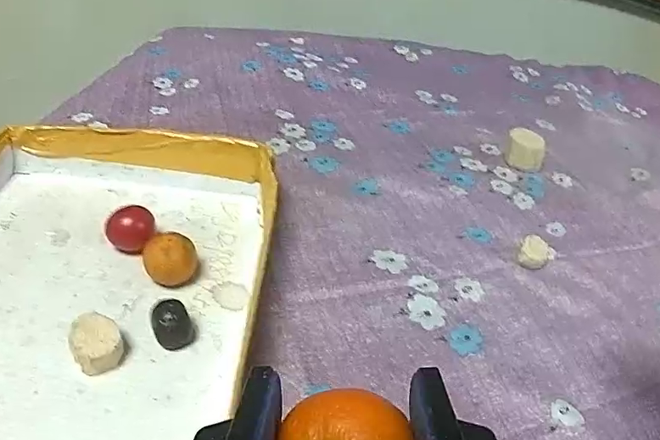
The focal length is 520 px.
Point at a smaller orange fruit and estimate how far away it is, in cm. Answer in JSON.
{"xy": [169, 256], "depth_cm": 27.5}
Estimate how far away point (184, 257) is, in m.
0.28
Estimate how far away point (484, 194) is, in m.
0.40
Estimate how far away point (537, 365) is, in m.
0.27
